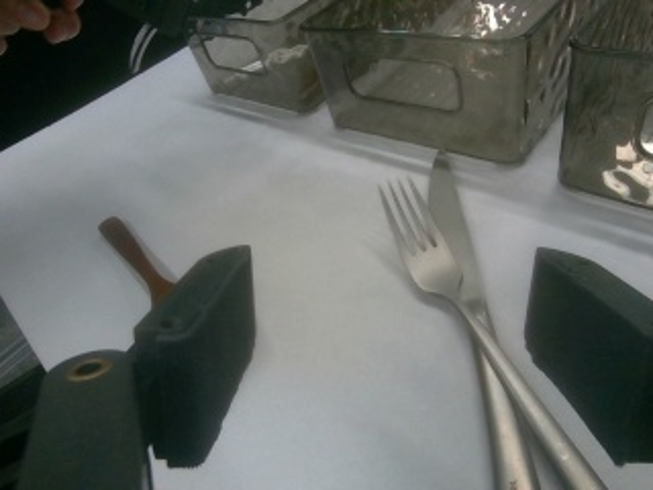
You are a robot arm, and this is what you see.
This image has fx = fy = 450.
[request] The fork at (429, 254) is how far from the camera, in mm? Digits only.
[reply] 219
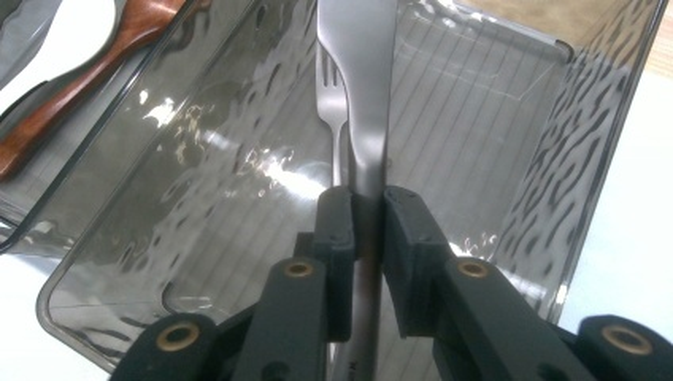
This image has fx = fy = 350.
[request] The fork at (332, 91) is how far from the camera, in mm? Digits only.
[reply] 208
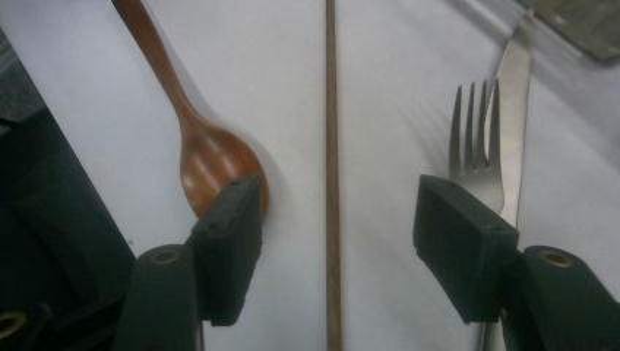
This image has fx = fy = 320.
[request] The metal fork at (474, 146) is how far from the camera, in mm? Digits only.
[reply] 162
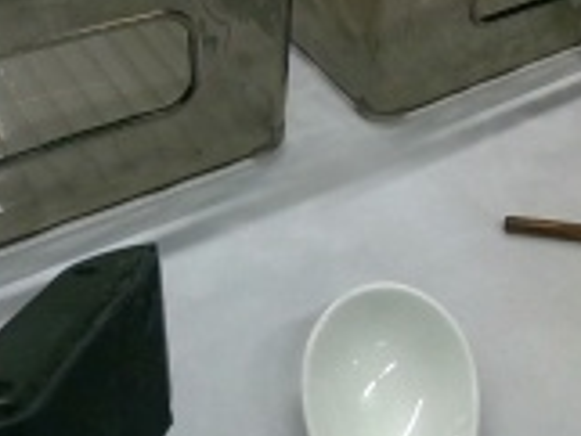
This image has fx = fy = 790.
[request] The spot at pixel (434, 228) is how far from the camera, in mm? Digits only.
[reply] 239
